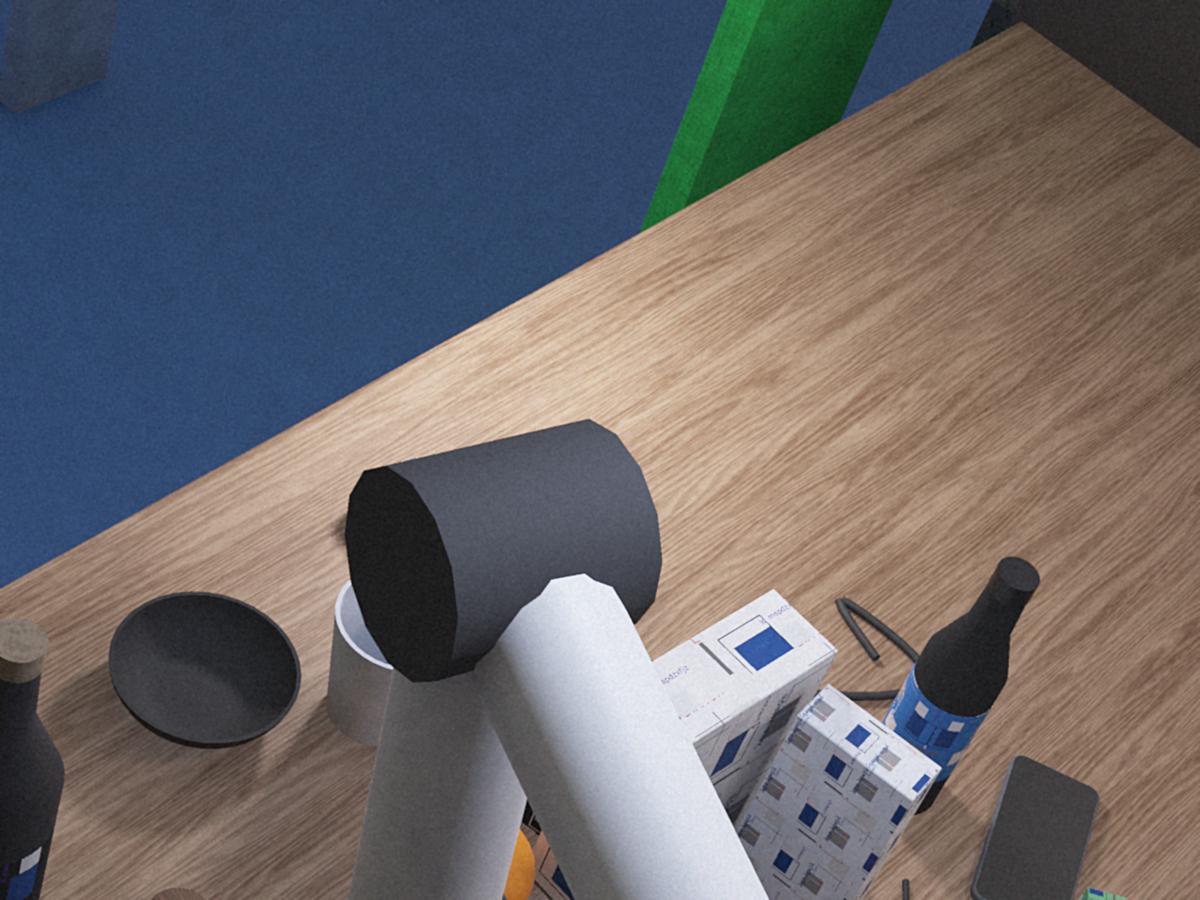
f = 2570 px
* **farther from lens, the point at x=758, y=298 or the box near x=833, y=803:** The point at x=758, y=298.
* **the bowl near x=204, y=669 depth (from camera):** 1.74 m.
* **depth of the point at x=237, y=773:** 1.69 m.
